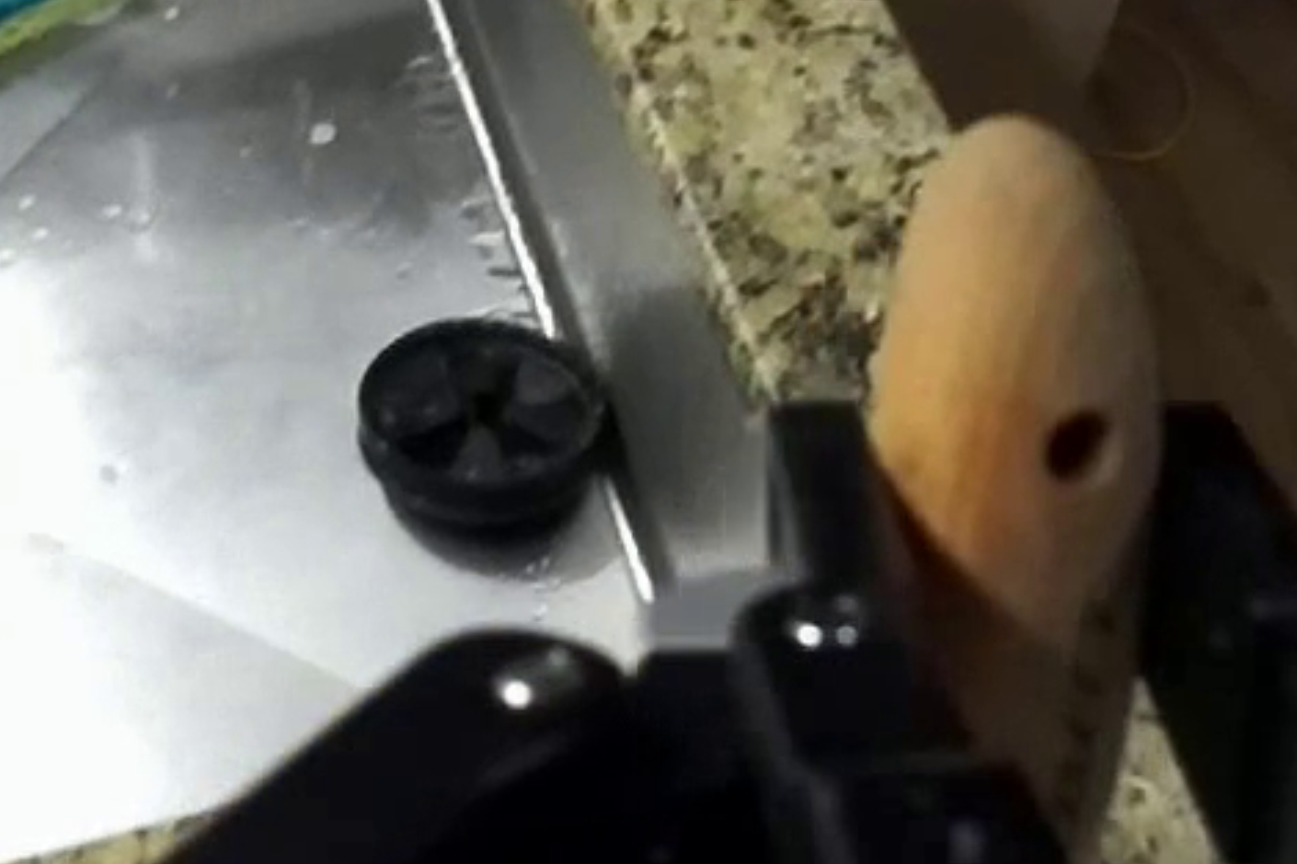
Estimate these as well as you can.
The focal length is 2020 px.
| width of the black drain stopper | 0.083 metres |
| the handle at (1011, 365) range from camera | 0.154 metres |
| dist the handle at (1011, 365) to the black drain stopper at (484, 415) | 0.546 metres |
